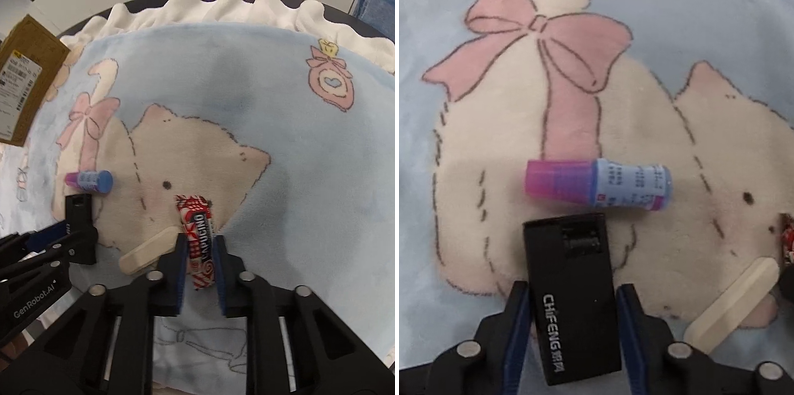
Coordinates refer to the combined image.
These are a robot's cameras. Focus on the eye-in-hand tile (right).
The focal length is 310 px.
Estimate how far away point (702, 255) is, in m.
0.13
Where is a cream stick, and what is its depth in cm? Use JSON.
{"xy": [733, 307], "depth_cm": 12.2}
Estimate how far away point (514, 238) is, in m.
0.12
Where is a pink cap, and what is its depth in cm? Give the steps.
Location: (557, 182)
Edges: (525, 180), (593, 182)
Span in the image = sqrt((593 - 525)^2 + (182 - 180)^2) = 68 px
Real span: about 2.5 cm
Depth = focal length * real span / span in the image = 310 * 2.5 / 68 = 11.4 cm
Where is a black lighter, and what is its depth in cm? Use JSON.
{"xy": [573, 301], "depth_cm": 11.3}
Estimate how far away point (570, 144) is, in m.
0.13
